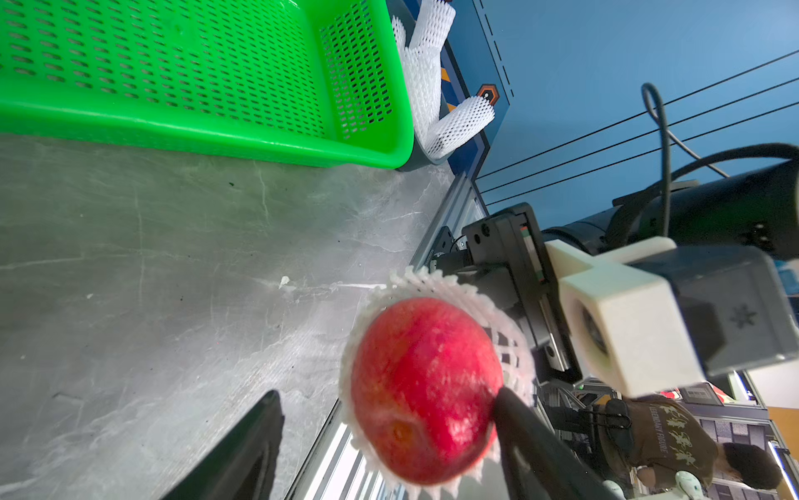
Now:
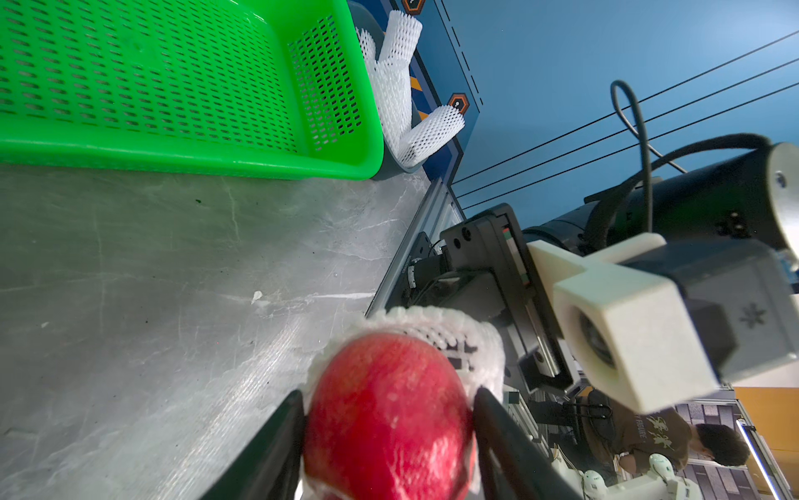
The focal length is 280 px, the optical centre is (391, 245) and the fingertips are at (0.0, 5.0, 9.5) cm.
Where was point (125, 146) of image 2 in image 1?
[165, 121]
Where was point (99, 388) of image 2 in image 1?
[138, 361]
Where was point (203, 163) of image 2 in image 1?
[238, 142]
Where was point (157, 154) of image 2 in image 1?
[196, 131]
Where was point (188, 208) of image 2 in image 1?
[222, 191]
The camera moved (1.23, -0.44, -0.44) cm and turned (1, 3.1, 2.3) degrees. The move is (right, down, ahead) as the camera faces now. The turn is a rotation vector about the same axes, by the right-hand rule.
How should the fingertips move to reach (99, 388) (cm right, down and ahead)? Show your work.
Match in image 1: (138, 361)
Lens distortion: small
Corrected for the turn = (138, 361) rotated by (-1, -3.1, -2.3) degrees = (112, 384)
Parallax in x = 112 - 99 = 13 px
Pixels from centre = 112 - 391 = -279 px
Depth = (focal length × move right - pixels from centre × move ahead) / parallax = (280 × 1.23 - (-279) × (-0.44)) / 13 = (344.4 - 122.76) / 13 = 221.64 / 13 = 17.0 cm
Right of the camera ≈ -17.7 cm
Down from the camera ≈ 8.2 cm
From the fingertips = (right, down, depth) - fingertips = (-17.7, 8.2, 17.0) - (0.0, 5.0, 9.5) = (-17.7, 3.2, 7.5) cm
Between the fingers? no
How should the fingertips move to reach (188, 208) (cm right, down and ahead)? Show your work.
Match in image 1: (222, 191)
Lens distortion: small
Corrected for the turn = (222, 191) rotated by (-1, -3.1, -2.3) degrees = (199, 202)
Parallax in x = 199 - 188 = 11 px
Pixels from centre = 199 - 391 = -192 px
Depth = (focal length × move right - pixels from centre × move ahead) / parallax = (280 × 1.23 - (-192) × (-0.44)) / 11 = (344.4 - 84.48) / 11 = 259.92 / 11 = 23.6 cm
Right of the camera ≈ -17.0 cm
Down from the camera ≈ -2.9 cm
From the fingertips = (right, down, depth) - fingertips = (-17.0, -2.9, 23.6) - (0.0, 5.0, 9.5) = (-17.0, -7.9, 14.1) cm
Between the fingers? no
